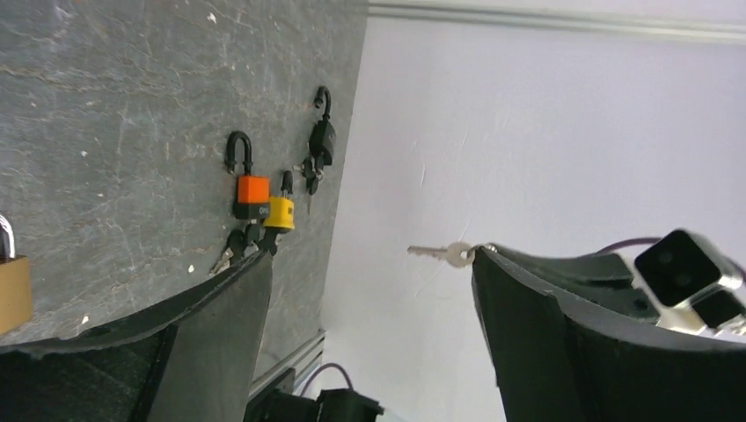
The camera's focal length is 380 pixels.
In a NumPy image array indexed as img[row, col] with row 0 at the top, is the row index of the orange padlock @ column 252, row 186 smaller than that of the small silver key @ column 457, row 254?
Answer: yes
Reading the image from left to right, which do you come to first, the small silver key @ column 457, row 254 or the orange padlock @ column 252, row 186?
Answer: the orange padlock
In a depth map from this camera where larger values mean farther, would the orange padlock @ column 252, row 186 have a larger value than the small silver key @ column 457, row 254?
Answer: yes
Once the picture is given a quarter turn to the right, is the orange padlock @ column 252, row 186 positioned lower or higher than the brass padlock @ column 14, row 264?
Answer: lower
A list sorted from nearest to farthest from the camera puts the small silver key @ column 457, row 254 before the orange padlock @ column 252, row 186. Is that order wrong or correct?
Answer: correct
